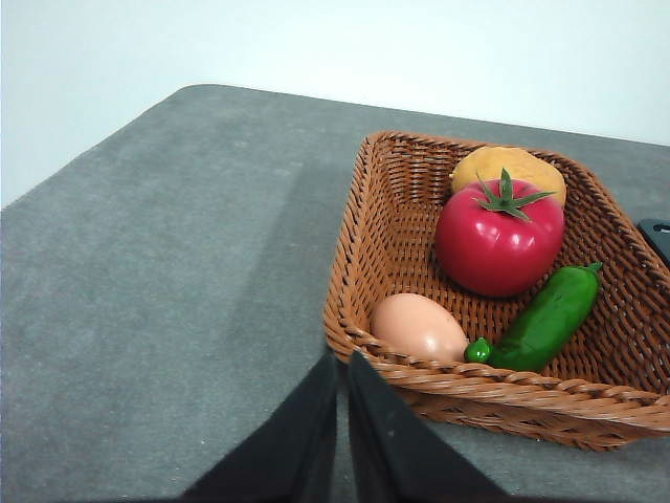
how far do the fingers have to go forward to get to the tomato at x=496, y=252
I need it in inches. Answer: roughly 6.6 inches
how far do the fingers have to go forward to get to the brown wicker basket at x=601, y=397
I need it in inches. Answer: roughly 2.4 inches
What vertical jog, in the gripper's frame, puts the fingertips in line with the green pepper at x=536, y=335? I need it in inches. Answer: 2.5 inches down
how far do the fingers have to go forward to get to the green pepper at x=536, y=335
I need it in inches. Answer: roughly 4.9 inches
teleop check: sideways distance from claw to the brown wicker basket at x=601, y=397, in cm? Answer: 10.6 centimetres to the right
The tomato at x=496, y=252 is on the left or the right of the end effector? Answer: right
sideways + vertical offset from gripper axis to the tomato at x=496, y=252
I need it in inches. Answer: 3.7 inches to the right / 1.2 inches down
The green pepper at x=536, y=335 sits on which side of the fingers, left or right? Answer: right
